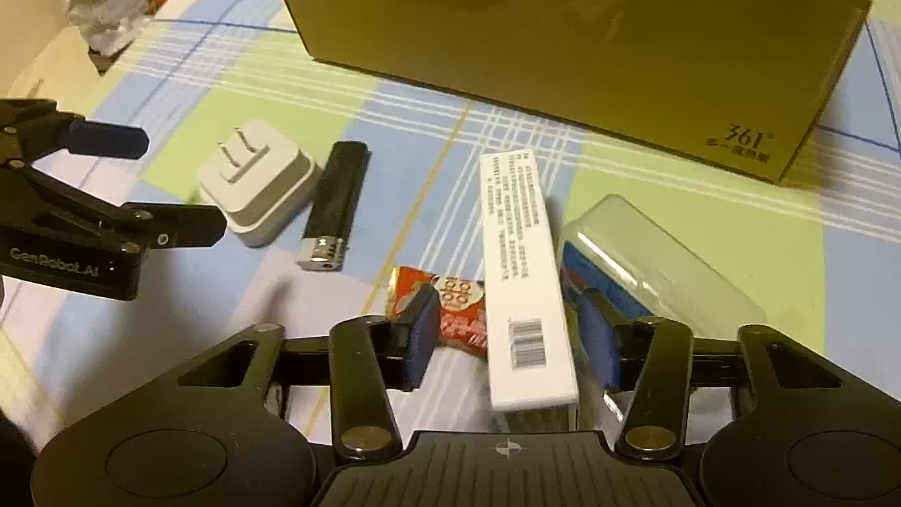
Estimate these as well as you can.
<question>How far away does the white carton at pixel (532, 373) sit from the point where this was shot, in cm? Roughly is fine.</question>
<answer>Around 14 cm.</answer>
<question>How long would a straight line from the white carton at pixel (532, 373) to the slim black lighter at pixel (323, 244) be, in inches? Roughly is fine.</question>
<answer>Around 6 in.</answer>
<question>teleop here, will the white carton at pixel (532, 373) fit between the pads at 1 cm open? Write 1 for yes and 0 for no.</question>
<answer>0</answer>
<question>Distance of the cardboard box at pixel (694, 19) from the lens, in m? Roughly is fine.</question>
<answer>Around 0.19 m.</answer>
